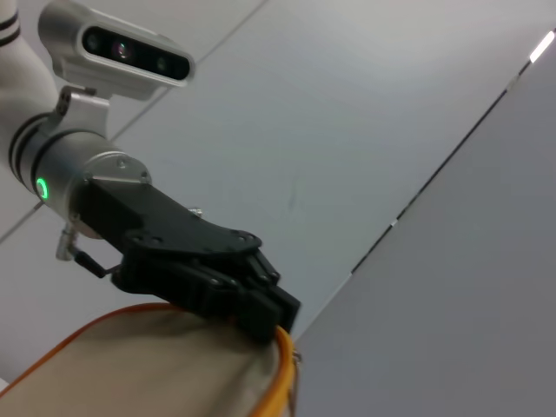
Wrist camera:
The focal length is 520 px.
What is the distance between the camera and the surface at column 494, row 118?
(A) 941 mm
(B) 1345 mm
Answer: A
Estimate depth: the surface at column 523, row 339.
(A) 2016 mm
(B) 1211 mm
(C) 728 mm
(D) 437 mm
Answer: C
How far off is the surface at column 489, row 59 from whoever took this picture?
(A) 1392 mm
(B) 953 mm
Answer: B
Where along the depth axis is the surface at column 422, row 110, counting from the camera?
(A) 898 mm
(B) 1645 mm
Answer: A
